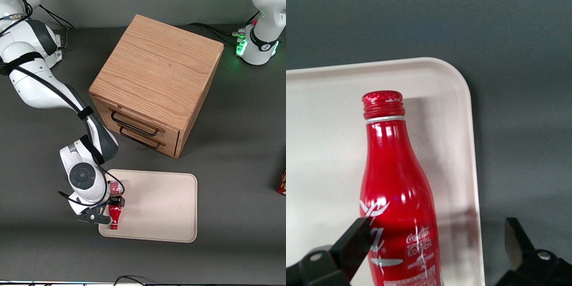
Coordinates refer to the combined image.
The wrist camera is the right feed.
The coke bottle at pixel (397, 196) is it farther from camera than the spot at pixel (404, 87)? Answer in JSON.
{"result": false}

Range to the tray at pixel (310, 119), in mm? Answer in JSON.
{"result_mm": 204}

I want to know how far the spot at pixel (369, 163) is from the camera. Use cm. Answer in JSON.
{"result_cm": 15.8}

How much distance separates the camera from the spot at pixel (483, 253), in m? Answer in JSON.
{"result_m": 0.194}

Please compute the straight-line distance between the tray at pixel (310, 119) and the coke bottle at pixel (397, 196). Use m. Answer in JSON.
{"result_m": 0.112}

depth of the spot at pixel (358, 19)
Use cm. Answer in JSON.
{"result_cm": 19.8}

